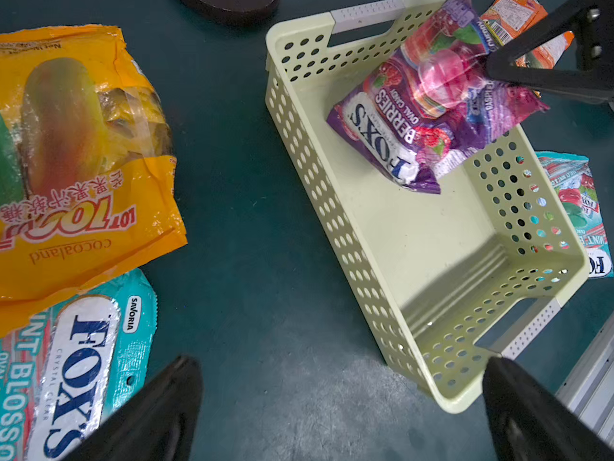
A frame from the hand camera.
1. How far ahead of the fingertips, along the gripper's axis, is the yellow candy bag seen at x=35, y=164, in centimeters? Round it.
12 centimeters
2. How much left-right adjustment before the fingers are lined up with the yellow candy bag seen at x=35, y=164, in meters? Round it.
0.19 meters to the left
